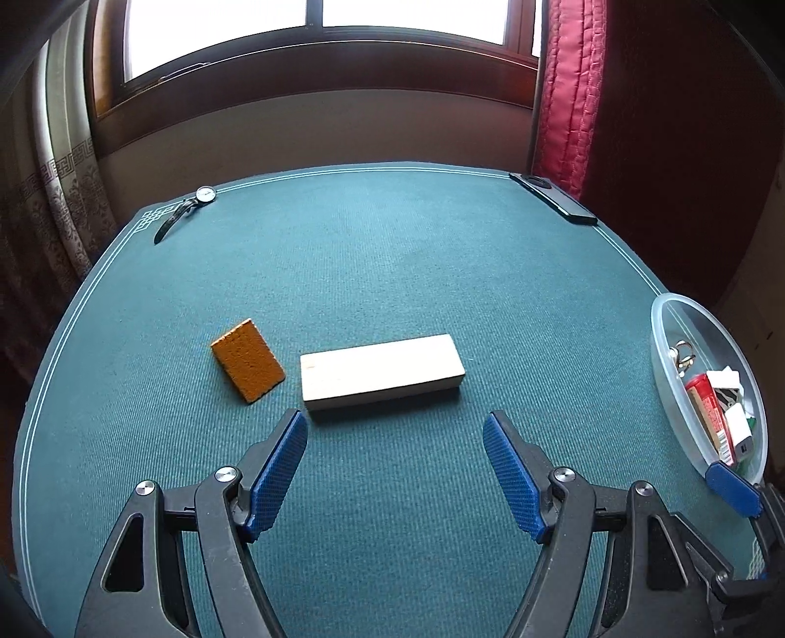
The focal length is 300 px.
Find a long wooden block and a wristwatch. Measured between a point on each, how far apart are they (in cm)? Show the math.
Long wooden block: pixel (381, 372), depth ≈ 16.3 cm
Wristwatch: pixel (183, 210), depth ≈ 30.0 cm
Gap in the image plane ≈ 32.1 cm
Depth gap = 30.0 − 16.3 = 13.7 cm
Straight-line distance = √(gap in the image plane² + depth gap²) = √(32.1² + 13.7²) = 34.9 cm
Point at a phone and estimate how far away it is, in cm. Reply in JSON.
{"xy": [554, 198], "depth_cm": 39.1}
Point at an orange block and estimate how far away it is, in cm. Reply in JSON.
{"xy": [247, 360], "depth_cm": 16.0}
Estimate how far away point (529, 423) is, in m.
0.162
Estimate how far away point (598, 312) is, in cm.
23.4
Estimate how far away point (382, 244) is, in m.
0.268
